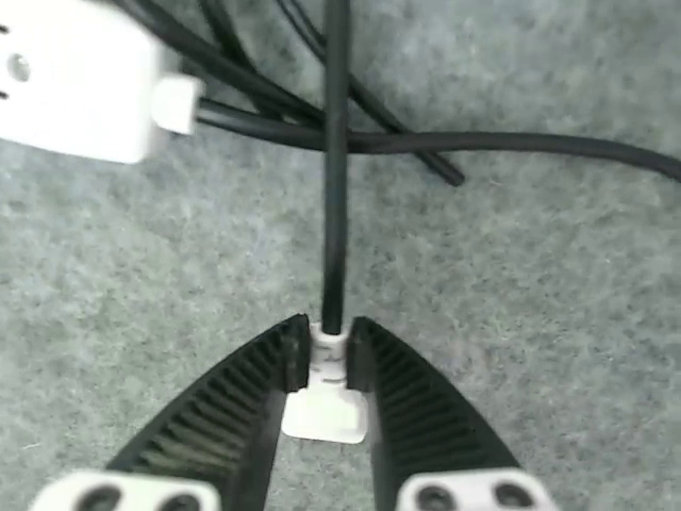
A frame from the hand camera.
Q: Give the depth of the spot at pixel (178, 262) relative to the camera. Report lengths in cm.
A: 12.8cm.
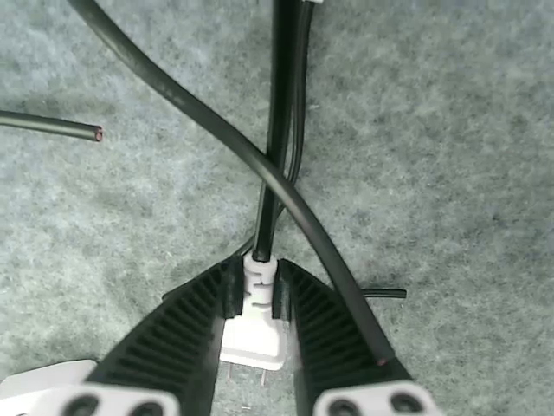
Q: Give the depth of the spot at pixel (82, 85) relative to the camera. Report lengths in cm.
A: 13.9cm.
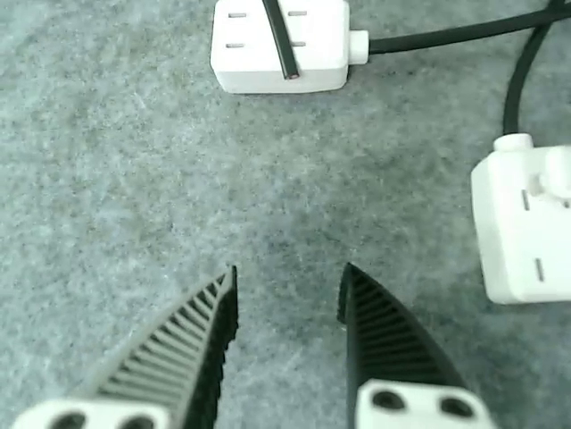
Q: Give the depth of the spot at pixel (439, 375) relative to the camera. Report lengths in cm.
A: 8.1cm.
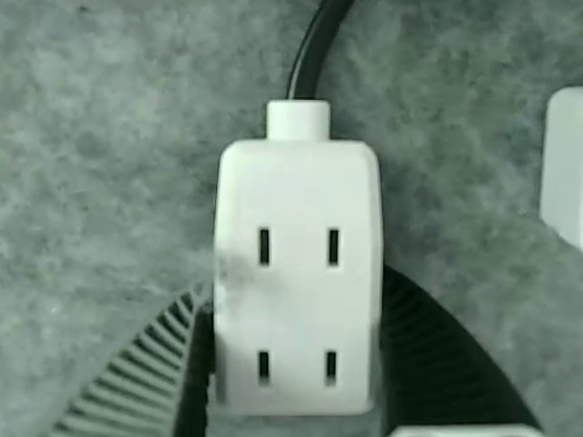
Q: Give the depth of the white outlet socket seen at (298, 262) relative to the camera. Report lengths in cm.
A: 10.0cm.
